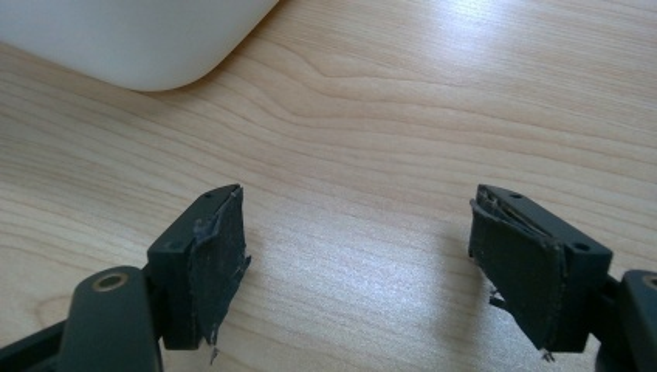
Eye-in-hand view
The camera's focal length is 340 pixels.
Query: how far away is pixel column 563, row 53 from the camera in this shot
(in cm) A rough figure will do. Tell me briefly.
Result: The camera is 16 centimetres from pixel column 563, row 53.
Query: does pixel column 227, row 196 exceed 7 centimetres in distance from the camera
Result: Yep
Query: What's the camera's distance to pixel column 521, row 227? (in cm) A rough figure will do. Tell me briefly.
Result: The camera is 7 centimetres from pixel column 521, row 227.
